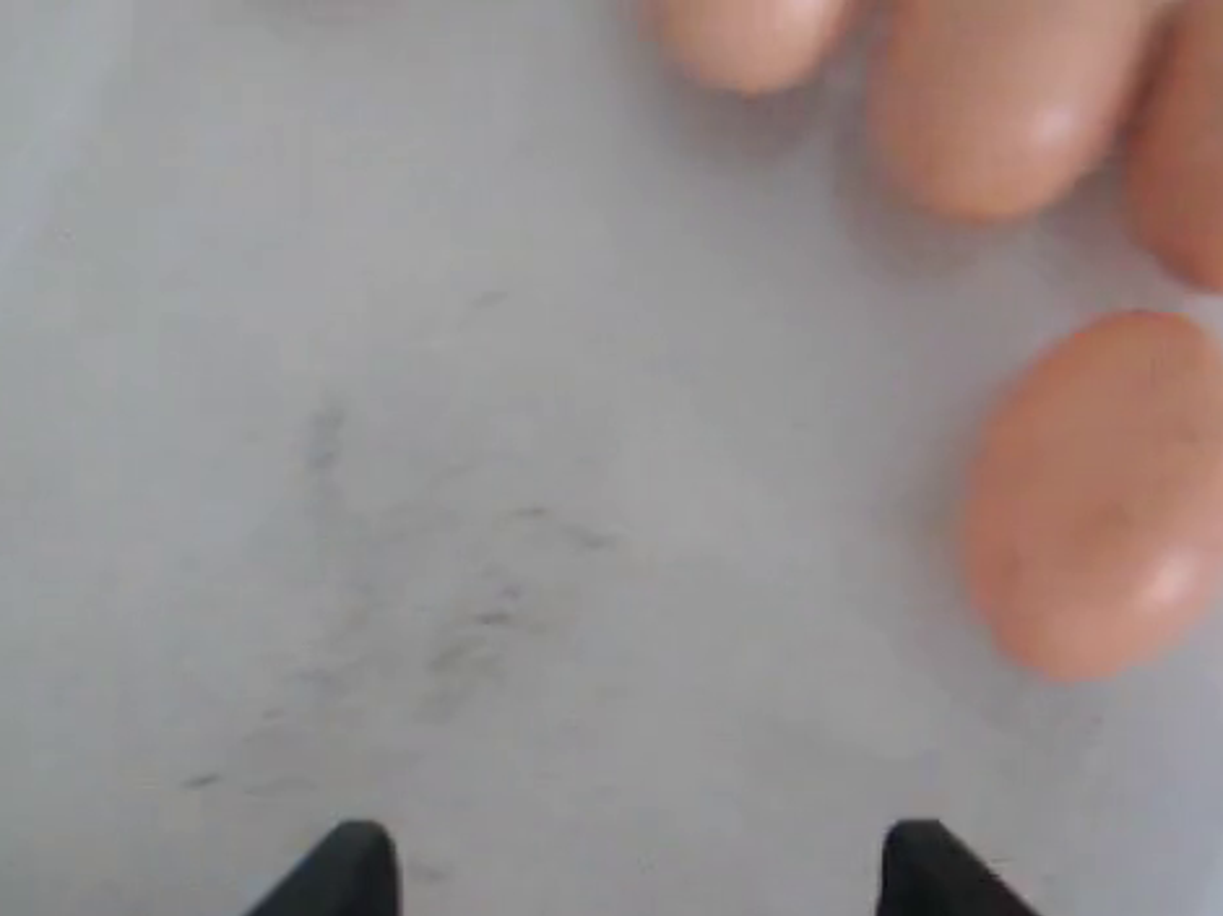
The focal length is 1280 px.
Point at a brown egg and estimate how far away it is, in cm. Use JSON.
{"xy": [1112, 493], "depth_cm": 18.5}
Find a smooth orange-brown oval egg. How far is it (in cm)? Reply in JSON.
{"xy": [1003, 97], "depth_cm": 18.6}
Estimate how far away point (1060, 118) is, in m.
0.189
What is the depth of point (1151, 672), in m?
0.227
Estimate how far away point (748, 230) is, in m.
0.233
